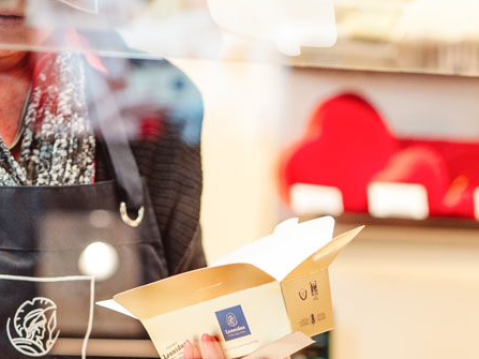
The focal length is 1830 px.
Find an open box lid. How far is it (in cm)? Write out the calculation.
Pixel: (240, 269)
Edge pixels: (101, 307), (361, 228)
Apparent size = √((361 − 101)² + (307 − 228)²) = 272 px
True size ≈ 27.4 cm
Depth = focal length × true size ÷ apparent size = 1830 × 27.4 ÷ 272 = 184.3 cm
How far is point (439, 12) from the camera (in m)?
1.789
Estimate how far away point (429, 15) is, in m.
1.798
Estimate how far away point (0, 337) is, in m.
2.005
